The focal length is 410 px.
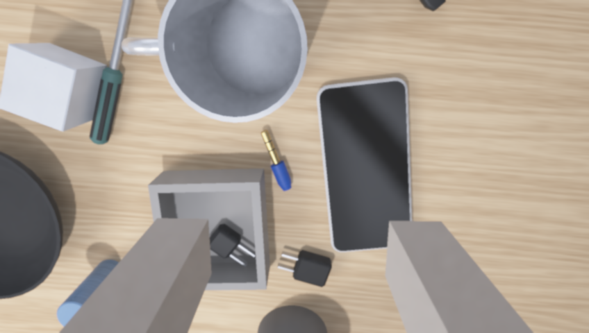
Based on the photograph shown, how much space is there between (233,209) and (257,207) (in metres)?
0.044

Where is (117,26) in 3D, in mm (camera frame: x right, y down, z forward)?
(-139, -110, 317)

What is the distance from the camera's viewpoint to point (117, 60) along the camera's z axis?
31.5 cm

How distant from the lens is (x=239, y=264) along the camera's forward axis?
37.0cm

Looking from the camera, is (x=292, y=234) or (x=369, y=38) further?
(x=292, y=234)

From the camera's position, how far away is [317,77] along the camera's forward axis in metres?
0.324

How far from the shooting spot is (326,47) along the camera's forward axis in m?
0.317

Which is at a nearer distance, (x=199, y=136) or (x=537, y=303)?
(x=199, y=136)

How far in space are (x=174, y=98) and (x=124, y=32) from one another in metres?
0.061

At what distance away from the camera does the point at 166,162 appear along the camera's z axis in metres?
0.349

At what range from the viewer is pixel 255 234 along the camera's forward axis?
1.076ft

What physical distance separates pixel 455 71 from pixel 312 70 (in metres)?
0.113

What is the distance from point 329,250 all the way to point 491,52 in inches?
8.37

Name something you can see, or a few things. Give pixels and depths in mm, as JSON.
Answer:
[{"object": "phone", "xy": [365, 160], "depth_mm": 335}, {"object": "mug", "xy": [229, 55], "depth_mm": 317}, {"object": "cube", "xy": [50, 84], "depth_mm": 284}, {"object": "screwdriver", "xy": [110, 83], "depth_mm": 315}, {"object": "tray", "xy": [219, 214], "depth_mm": 359}, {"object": "plug", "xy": [277, 164], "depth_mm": 337}]

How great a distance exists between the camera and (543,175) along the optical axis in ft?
1.125

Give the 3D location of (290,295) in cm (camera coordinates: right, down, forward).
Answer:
(-0.4, 12.3, 38.6)

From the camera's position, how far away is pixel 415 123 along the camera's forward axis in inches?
13.10

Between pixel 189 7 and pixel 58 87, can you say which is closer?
pixel 189 7
